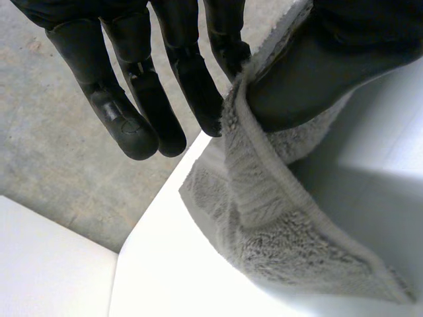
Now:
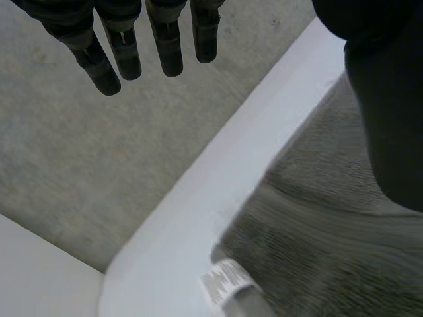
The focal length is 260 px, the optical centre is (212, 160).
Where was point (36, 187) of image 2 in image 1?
[45, 174]
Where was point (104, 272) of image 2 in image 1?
[118, 252]
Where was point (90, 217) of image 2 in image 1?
[100, 200]
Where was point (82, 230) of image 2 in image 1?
[93, 213]
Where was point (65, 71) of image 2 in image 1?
[61, 60]
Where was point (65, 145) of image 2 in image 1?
[68, 132]
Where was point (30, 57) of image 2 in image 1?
[26, 48]
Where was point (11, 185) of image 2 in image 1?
[22, 174]
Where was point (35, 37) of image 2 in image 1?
[29, 28]
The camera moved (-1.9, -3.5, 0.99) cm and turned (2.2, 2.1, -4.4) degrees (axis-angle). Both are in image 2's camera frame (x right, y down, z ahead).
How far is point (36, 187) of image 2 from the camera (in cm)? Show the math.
Same point in image 1: (45, 174)
Lens distortion: small
Corrected for the turn = (45, 174) rotated by (-2.2, -2.1, 4.4) degrees = (30, 171)
Parallax in y = 171 - 187 = -16 px
Pixels from centre = 171 - 160 = 11 px
Depth = (focal length * move down - pixels from centre * move ahead) / parallax = (260 * (-3.5) - 11 * 0.99) / (-16) = (-910 - 10.89) / (-16) = -920.89 / (-16) = 57.6 cm
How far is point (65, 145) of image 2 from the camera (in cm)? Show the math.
Same point in image 1: (68, 132)
Lens distortion: small
Corrected for the turn = (68, 132) rotated by (-2.2, -2.1, 4.4) degrees = (58, 130)
Parallax in y = 130 - 145 = -15 px
Pixels from centre = 130 - 160 = -30 px
Depth = (focal length * move down - pixels from centre * move ahead) / parallax = (260 * (-3.5) - (-30) * 0.99) / (-15) = (-910 - (-29.7)) / (-15) = -880.3 / (-15) = 58.7 cm
